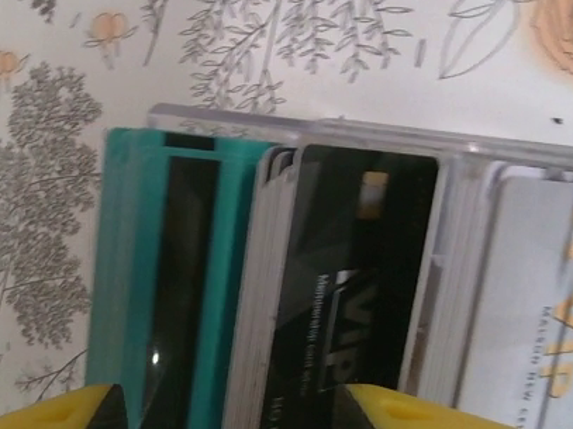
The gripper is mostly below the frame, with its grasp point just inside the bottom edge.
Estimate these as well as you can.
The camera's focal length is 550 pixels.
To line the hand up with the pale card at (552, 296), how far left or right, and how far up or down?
Right 7.0cm, then up 0.4cm
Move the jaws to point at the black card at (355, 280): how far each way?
Right 2.8cm, then up 0.5cm
